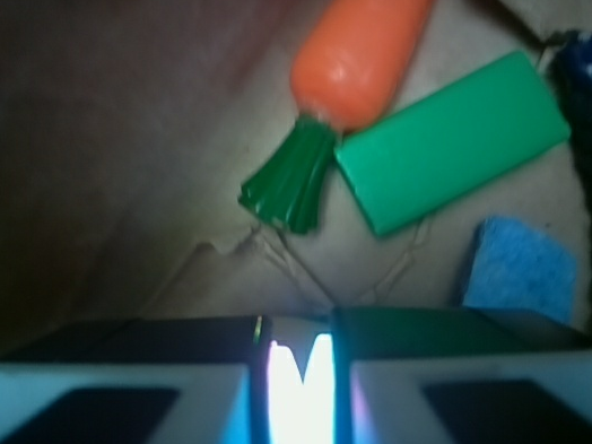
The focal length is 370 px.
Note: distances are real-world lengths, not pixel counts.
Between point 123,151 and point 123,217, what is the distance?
21 millimetres

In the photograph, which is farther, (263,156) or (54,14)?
(263,156)

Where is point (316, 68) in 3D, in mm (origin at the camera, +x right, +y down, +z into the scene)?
(5, -39, 94)

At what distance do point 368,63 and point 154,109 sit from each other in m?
0.060

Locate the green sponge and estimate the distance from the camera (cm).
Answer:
(452, 142), 10.2 cm

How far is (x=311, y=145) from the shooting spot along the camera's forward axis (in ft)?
0.321

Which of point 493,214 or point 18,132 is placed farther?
point 493,214

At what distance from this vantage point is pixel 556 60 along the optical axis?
105 mm

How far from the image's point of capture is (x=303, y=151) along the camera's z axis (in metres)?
0.098

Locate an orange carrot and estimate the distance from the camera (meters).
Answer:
(373, 24), 0.093 meters

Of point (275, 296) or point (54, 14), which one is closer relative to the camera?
point (54, 14)

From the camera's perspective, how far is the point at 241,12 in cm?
10.5

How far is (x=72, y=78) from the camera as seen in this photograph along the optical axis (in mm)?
78

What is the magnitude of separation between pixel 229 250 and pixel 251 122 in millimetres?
41

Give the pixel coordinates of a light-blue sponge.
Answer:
(521, 268)

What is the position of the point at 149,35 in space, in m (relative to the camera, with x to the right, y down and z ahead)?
(-0.037, -0.047, 0.089)

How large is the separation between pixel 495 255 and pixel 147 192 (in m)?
0.101

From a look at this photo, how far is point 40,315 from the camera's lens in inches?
3.93

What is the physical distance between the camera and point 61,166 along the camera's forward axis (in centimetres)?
8.8

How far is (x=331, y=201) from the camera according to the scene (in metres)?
0.119
